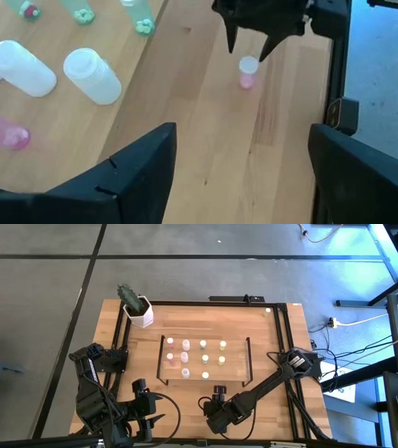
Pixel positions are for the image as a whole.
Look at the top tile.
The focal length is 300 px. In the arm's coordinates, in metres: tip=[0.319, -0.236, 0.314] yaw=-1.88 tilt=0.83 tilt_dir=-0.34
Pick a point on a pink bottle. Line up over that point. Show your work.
Pink bottle: at (247, 71)
Where the gripper would land: (218, 213)
Offset right in the picture ~ 0.039 m
Offset up in the picture ~ 0.176 m
Picture right, in the arm's axes = (cos(yaw), sin(yaw)) = (cos(-1.88), sin(-1.88)) = (-0.304, -0.953)
Picture up, in the arm's axes = (-sin(yaw), cos(yaw)) = (0.953, -0.304)
Move = offset right * picture right + offset up * picture up = 0.039 * (-0.304, -0.953) + 0.176 * (0.953, -0.304) = (0.156, -0.091) m
Goal = tip + move = (0.319, -0.236) + (0.156, -0.091) = (0.475, -0.327) m
Length of the move = sqrt(0.156**2 + (-0.091)**2) = 0.181 m
Lined up before the move (within 0.02 m)? 0.181 >= 0.02, so no
